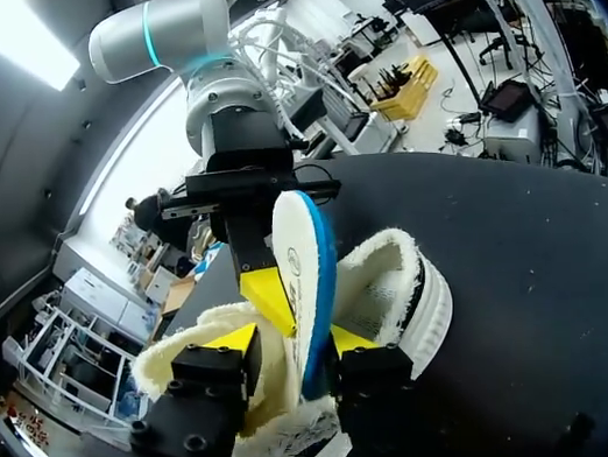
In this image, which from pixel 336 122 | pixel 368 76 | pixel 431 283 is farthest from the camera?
pixel 368 76

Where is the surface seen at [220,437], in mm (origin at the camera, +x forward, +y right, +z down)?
(47, -23, 59)

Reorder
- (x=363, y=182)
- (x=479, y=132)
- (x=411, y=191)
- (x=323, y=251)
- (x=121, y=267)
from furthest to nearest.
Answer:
1. (x=121, y=267)
2. (x=479, y=132)
3. (x=363, y=182)
4. (x=411, y=191)
5. (x=323, y=251)

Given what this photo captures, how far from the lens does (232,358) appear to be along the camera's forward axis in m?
0.079

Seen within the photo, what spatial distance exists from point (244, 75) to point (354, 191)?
0.608 feet

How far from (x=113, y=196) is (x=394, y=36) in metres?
7.153

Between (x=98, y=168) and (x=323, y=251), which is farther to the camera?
(x=98, y=168)

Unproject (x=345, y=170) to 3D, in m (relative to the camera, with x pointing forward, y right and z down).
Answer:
(0.349, 0.060, -0.084)

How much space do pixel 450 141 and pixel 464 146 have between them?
0.127 m

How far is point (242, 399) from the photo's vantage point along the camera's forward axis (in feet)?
0.222

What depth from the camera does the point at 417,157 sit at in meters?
0.241

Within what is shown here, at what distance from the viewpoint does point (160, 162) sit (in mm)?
3853

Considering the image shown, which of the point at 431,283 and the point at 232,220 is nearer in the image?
the point at 431,283

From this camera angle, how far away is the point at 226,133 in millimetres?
168

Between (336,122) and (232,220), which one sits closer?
(232,220)

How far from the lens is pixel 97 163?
312.6cm

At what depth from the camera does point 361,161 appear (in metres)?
0.332

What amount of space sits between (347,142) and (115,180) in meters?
4.311

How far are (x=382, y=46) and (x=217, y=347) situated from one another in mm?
6488

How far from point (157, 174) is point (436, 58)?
15.759ft

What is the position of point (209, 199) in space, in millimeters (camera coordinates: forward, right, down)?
(151, -61, -19)

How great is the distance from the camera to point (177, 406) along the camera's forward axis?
56 millimetres

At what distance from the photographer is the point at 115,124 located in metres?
3.089
